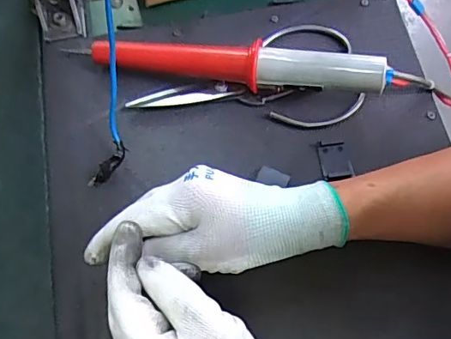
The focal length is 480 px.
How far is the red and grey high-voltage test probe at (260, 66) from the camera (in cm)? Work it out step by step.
Edges: (93, 61), (387, 61)
Physical size ≈ 25.2 cm
Size in the image = 387 − 93 = 294 px
Distance = focal length × physical size ÷ size in the image = 480 × 25.2 ÷ 294 = 41.1 cm
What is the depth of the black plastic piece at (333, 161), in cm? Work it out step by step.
Edges: (331, 142), (339, 179)
Physical size ≈ 3.2 cm
Size in the image = √((339 − 331)² + (179 − 142)²) = 38 px
Distance = focal length × physical size ÷ size in the image = 480 × 3.2 ÷ 38 = 40.4 cm
